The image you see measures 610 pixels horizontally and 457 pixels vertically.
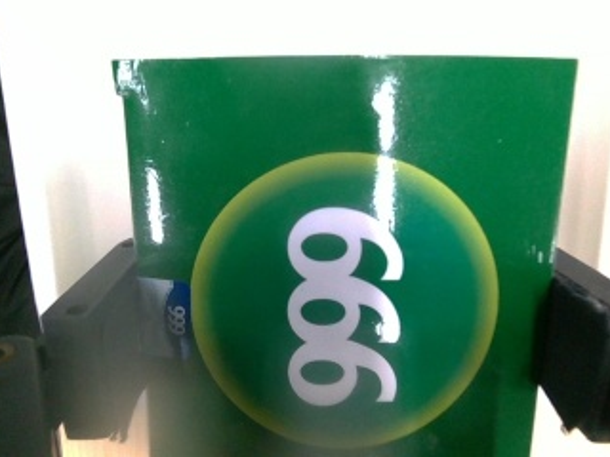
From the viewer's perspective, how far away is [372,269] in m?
0.075

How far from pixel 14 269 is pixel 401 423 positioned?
1.157 feet

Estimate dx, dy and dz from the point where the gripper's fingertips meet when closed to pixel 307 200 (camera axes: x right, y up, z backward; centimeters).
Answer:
(-0.4, 1.3, 3.9)

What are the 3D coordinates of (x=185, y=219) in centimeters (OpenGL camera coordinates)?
(-2.2, 0.2, -7.5)

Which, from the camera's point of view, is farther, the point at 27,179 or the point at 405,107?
the point at 27,179

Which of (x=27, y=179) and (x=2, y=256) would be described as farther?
(x=2, y=256)

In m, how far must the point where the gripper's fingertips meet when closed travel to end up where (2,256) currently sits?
0.327

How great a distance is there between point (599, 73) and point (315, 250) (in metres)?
0.232

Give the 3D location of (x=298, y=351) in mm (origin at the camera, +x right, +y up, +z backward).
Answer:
(-1, -23, -78)

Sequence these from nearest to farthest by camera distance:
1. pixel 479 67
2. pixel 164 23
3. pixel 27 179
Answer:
pixel 479 67
pixel 27 179
pixel 164 23

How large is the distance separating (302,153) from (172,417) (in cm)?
5.9

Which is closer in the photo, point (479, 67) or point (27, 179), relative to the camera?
point (479, 67)

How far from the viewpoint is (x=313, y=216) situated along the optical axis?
0.242 ft

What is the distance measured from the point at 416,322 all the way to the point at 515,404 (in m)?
0.028

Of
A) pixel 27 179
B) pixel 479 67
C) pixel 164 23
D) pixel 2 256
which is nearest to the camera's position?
pixel 479 67

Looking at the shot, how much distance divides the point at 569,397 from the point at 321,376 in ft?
0.145

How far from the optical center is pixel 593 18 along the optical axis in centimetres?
21.9

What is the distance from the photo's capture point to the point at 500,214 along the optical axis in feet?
0.244

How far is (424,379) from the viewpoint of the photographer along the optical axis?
0.080m

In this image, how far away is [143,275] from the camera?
0.256 ft

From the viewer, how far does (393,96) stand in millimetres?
70

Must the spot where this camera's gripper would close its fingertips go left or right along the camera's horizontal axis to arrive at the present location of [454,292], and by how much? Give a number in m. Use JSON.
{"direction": "right", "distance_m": 0.022}

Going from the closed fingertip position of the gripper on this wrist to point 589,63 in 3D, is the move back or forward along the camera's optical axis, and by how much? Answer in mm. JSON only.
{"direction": "forward", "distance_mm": 111}

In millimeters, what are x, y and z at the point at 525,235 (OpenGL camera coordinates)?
(40, -1, -75)

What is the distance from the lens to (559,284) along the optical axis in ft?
0.251

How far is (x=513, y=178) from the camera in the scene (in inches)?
2.88

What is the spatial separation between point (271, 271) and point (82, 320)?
3.2cm
